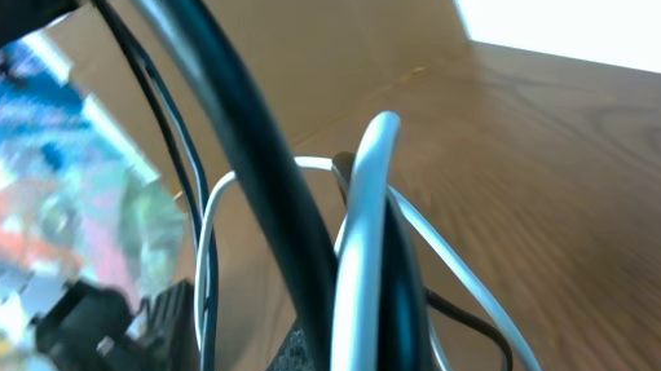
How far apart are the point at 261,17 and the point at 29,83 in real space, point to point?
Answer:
About 50.0 cm
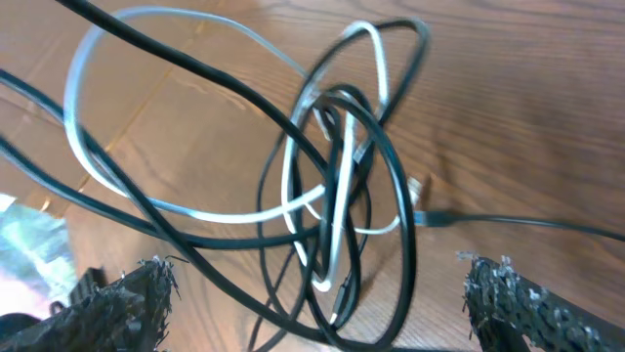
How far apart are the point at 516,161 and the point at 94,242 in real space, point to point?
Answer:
About 73.6 cm
